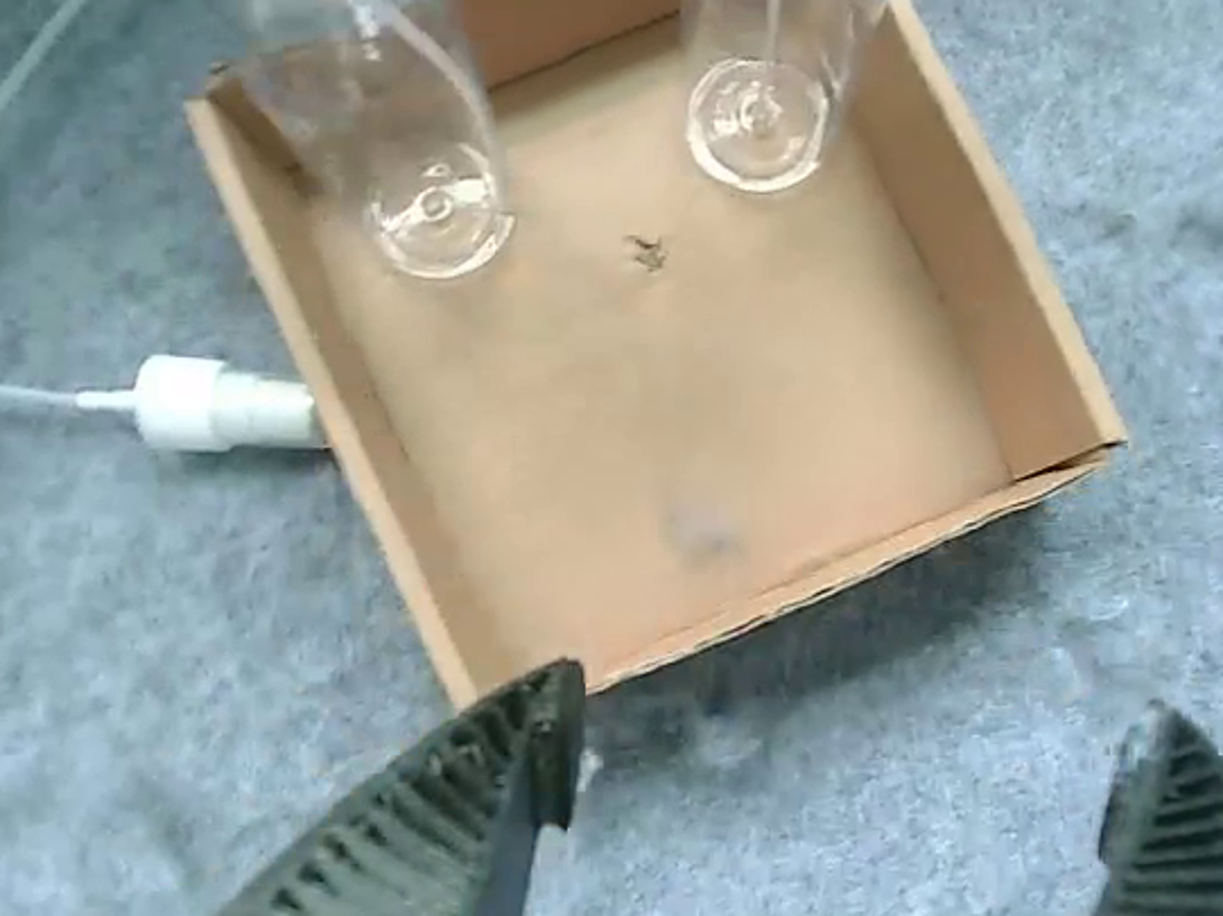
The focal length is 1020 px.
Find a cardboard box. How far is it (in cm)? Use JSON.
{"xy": [611, 462], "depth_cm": 25.8}
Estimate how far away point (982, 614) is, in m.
0.256
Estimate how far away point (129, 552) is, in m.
0.254
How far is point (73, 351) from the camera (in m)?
0.261
